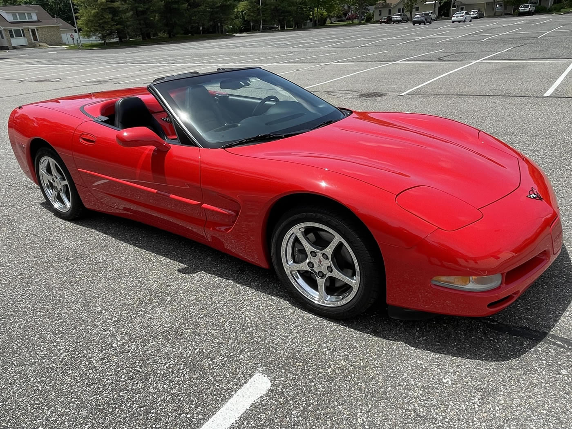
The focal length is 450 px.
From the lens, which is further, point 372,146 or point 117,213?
point 117,213

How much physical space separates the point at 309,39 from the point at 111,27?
2211 cm

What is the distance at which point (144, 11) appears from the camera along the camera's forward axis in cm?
4666

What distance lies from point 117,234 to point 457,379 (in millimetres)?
2892

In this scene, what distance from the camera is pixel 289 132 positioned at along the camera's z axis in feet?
9.61

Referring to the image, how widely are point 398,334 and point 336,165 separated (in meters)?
0.95

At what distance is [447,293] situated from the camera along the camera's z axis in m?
2.04

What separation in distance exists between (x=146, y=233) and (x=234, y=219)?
1.43 metres

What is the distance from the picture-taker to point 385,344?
2.29 metres

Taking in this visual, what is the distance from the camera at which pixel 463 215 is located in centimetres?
209

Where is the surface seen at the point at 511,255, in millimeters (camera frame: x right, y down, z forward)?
(1012, 183, 2008)

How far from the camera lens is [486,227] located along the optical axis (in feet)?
6.72

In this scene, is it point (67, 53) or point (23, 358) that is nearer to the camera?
point (23, 358)

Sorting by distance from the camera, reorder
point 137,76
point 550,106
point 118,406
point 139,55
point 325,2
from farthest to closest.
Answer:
point 325,2
point 139,55
point 137,76
point 550,106
point 118,406

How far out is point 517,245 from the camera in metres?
2.04

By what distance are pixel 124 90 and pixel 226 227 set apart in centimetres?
279

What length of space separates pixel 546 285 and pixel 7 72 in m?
26.2

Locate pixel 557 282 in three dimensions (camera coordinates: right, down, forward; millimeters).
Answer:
(1602, 401, 2637)

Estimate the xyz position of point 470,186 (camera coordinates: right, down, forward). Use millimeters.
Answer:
(955, -145, 2309)

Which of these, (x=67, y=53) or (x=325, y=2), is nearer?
(x=67, y=53)

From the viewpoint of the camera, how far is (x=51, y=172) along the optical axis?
4.05 metres

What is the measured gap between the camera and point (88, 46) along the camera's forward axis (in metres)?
48.0

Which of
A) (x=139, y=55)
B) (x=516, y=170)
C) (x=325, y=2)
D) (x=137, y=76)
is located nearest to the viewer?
(x=516, y=170)
